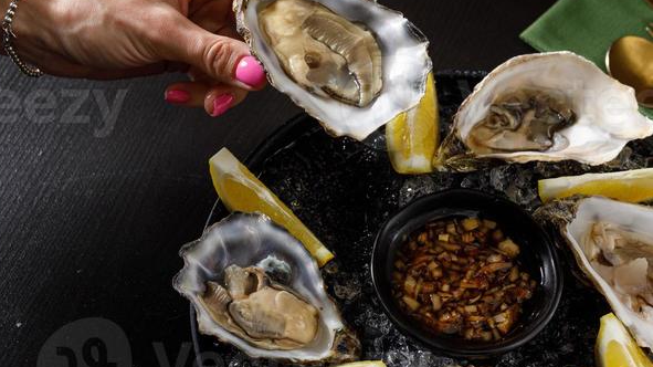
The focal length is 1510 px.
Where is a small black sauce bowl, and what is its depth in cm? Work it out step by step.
Pixel: (513, 228)
Endpoints: (376, 241), (559, 294)
Size in pixels = sqrt((559 - 376)^2 + (294 - 241)^2) = 191 px
Actual size ≈ 9.5 cm
Depth = focal length * actual size / size in pixels = 1510 * 9.5 / 191 = 75.1 cm
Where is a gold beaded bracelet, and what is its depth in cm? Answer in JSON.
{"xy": [10, 23], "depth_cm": 83.9}
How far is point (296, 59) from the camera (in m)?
0.774
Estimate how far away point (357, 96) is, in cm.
77.5
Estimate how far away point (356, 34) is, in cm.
78.7
